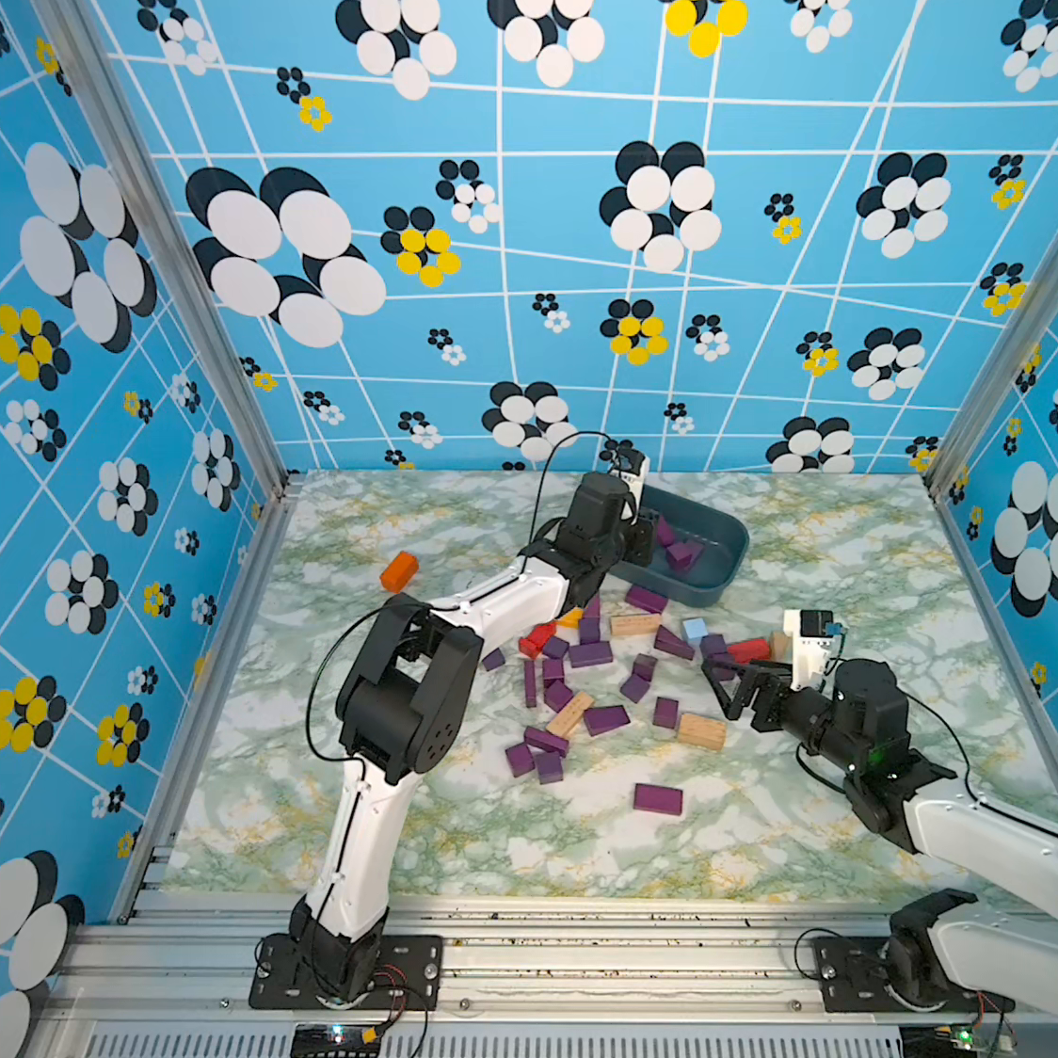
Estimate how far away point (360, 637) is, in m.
1.030
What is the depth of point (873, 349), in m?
1.072
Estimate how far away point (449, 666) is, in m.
0.558
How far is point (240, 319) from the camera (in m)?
1.028
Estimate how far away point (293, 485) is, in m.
1.253
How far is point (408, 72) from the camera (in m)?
0.789
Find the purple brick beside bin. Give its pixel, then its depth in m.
(640, 598), 1.060 m
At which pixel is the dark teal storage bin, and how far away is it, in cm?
(724, 537), 110.3 cm
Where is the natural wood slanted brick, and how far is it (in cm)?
(562, 727), 92.6 cm
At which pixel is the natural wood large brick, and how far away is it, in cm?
(694, 729), 90.5 cm
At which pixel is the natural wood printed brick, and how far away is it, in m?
(624, 625), 1.025 m
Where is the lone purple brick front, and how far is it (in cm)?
(665, 799), 86.6 cm
